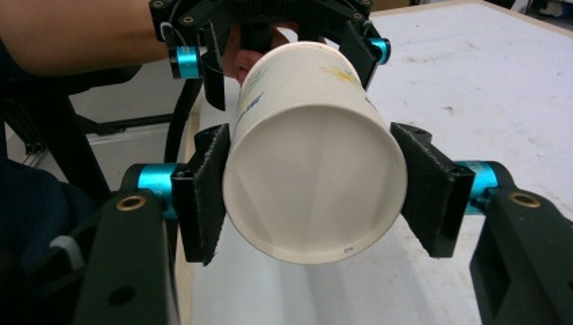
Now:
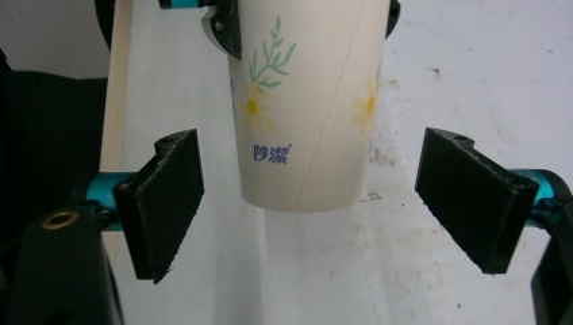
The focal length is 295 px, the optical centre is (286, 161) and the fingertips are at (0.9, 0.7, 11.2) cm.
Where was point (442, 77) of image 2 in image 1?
[456, 112]
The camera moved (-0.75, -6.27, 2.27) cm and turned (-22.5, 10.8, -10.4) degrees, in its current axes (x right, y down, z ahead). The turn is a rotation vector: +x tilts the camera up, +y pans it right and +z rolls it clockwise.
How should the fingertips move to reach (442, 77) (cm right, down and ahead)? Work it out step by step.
In image 1: (456, 112)
Lens distortion: small
Corrected for the turn = (456, 112) rotated by (22.5, -10.8, 10.4) degrees = (421, 19)
Shift in y = 19 - 77 = -58 px
Pixels from centre = 19 - 161 = -142 px
Depth = (focal length * move down - pixels from centre * move ahead) / shift = (295 * (-6.27) - (-142) * 2.27) / (-58) = (-1849.65 - (-322.34)) / (-58) = -1527.31 / (-58) = 26.3 cm
Right of the camera: about 14.0 cm
Down from the camera: about -7.6 cm
From the fingertips = (right, down, depth) - fingertips = (14.0, -7.6, 26.3) - (0.9, 0.7, 11.2) = (13.1, -8.3, 15.1) cm
Between the fingers? no
